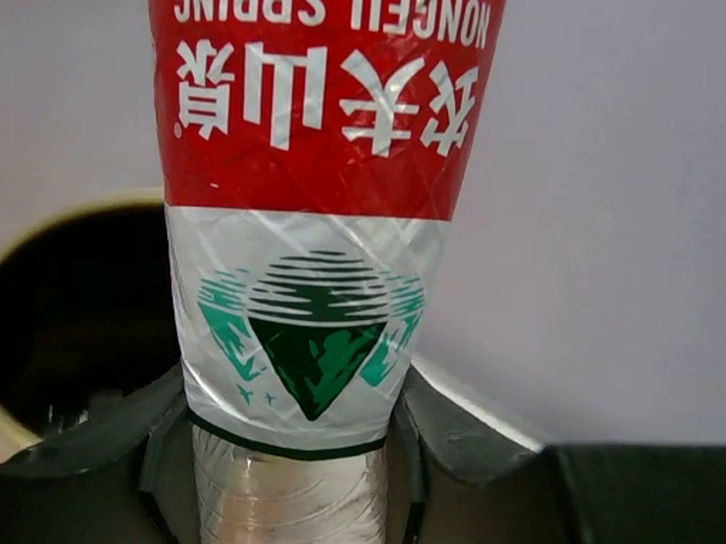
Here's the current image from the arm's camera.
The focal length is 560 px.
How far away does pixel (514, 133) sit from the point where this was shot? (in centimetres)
58.2 centimetres.
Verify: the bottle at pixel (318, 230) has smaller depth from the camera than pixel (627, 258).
Yes.
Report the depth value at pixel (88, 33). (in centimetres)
49.3 centimetres.
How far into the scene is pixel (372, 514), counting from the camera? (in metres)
0.110 metres.
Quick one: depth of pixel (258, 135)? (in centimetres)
7.4 centimetres.
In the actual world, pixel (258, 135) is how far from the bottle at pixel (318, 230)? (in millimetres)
15 millimetres.
